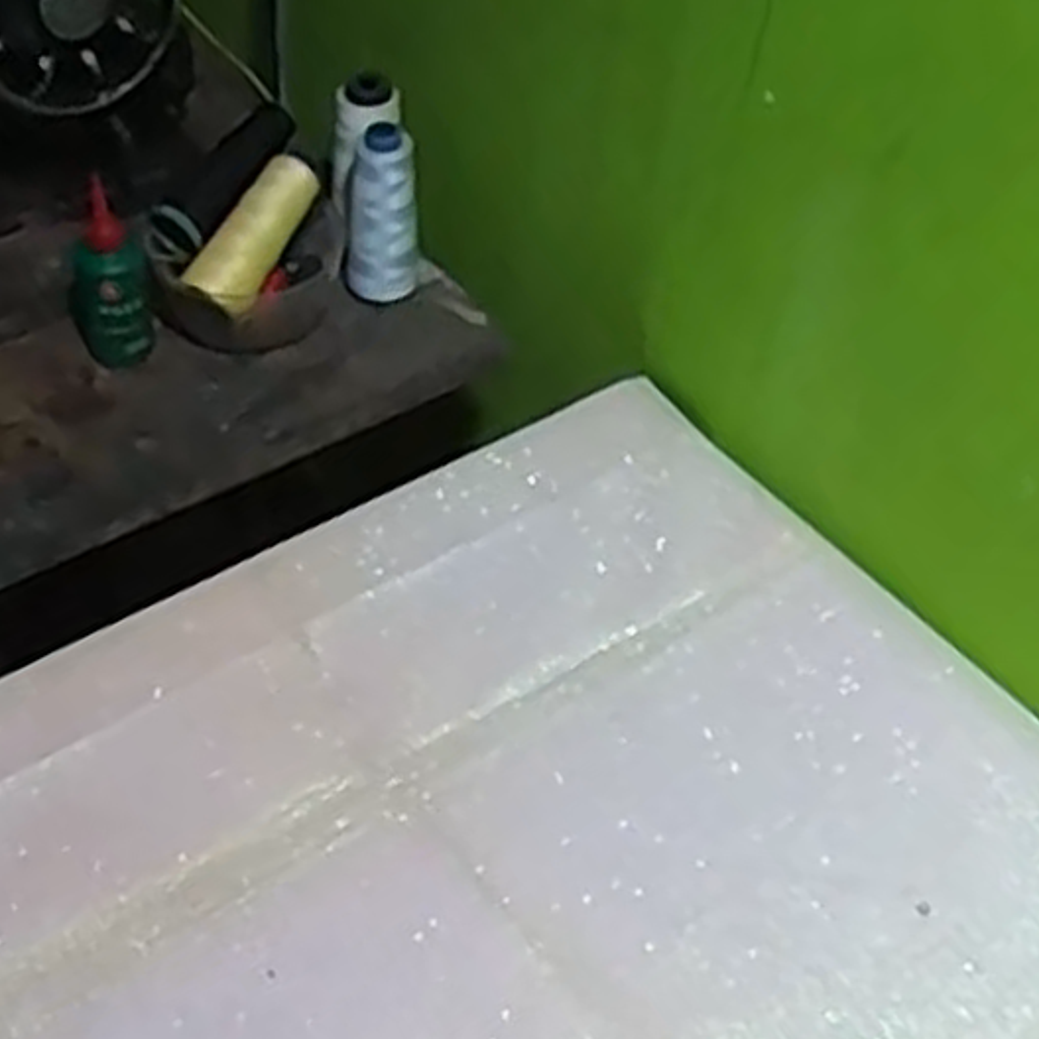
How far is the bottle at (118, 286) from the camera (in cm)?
84.6
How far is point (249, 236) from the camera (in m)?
0.850
